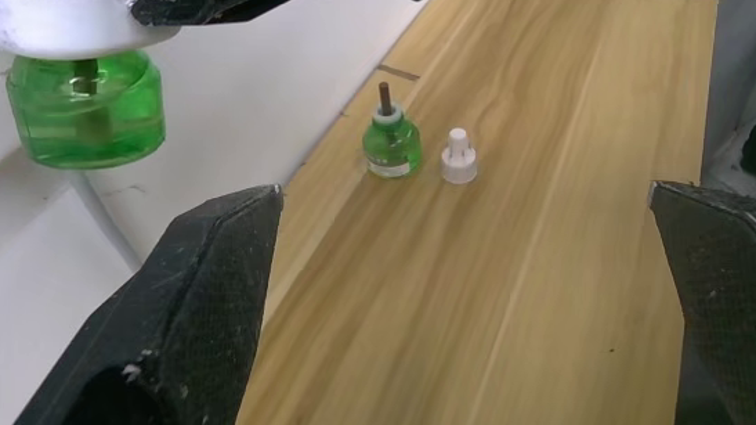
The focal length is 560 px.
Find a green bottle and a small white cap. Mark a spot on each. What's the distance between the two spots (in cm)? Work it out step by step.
Green bottle: at (390, 141), depth ≈ 41.7 cm
Small white cap: at (458, 158), depth ≈ 41.3 cm
Offset across the image ≈ 5.2 cm
Depth offset = 41.7 − 41.3 = 0.4 cm
Total distance = √(offset across the image² + depth offset²) = √(5.2² + 0.4²) = 5.2 cm
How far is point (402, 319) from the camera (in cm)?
34.1
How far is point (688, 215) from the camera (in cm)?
9.0
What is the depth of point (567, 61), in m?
0.52
